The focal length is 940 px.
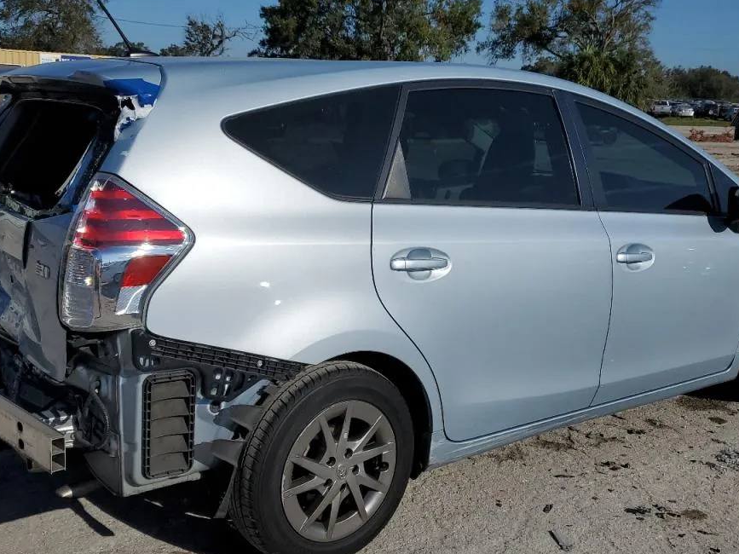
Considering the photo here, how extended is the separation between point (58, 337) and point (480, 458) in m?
2.18

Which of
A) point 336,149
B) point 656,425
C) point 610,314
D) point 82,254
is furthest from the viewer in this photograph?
point 656,425

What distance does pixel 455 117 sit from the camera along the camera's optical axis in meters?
3.75

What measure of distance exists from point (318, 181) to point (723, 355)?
8.54 feet

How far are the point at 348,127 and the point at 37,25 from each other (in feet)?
211

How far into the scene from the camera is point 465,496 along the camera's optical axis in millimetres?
3984

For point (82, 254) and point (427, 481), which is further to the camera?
point (427, 481)

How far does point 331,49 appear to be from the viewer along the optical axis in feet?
195

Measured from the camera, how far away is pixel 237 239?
2.96 metres

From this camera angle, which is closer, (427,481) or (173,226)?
(173,226)

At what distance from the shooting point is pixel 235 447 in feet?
9.90

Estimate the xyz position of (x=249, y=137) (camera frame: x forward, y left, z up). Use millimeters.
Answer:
(3105, 397, 460)

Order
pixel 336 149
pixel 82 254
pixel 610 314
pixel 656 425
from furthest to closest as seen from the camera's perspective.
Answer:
pixel 656 425 > pixel 610 314 > pixel 336 149 > pixel 82 254

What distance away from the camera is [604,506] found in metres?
3.92

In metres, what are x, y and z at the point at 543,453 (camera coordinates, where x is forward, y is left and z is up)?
(4.49, -0.84, -0.85)

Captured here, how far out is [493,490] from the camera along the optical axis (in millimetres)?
4049

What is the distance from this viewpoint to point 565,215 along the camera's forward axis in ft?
12.8

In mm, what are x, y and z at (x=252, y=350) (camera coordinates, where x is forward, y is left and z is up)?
(2978, 374, -236)

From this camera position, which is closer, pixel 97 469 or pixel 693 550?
pixel 97 469

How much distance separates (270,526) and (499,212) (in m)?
1.50

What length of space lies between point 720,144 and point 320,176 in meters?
34.2

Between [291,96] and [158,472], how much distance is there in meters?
1.34

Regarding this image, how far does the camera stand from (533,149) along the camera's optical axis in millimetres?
3961
